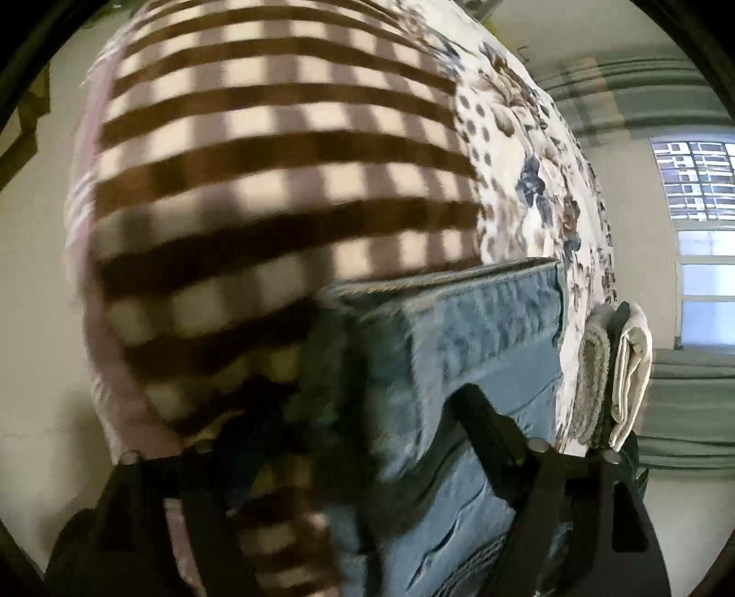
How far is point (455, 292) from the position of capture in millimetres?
97

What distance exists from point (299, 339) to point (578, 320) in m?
0.465

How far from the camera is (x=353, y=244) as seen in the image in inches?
4.12

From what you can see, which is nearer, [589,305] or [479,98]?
[479,98]

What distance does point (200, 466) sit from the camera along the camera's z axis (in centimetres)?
6.4

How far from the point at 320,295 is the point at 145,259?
0.208 feet

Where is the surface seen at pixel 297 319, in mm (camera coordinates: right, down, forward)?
(-25, 3, 95)

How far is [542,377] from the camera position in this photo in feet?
0.519

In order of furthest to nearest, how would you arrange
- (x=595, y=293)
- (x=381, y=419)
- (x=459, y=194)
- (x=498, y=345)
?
(x=595, y=293)
(x=459, y=194)
(x=498, y=345)
(x=381, y=419)

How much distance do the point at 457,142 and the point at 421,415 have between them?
0.152 m

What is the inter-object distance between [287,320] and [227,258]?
30 millimetres

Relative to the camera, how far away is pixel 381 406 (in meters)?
0.078

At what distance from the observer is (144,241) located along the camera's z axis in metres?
0.069

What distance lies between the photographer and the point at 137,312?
7.1 centimetres

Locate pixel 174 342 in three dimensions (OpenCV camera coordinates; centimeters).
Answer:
(-6.4, 1.1, 7.6)

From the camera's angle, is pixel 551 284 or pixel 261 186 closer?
pixel 261 186

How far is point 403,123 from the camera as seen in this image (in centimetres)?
11.7

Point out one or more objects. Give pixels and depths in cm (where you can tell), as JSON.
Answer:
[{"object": "pants", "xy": [483, 317], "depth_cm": 10.7}, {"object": "brown checked blanket", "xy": [276, 161], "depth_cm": 8.7}, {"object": "window", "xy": [703, 230]}]
